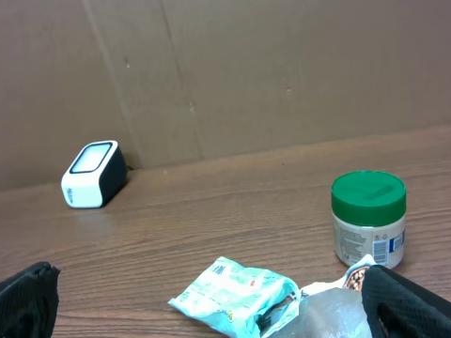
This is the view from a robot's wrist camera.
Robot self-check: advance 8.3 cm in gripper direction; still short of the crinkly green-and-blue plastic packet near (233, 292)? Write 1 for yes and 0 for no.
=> 1
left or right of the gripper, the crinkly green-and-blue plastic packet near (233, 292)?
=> right
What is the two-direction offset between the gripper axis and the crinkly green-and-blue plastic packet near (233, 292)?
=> right by 1.4 cm / down by 15.4 cm
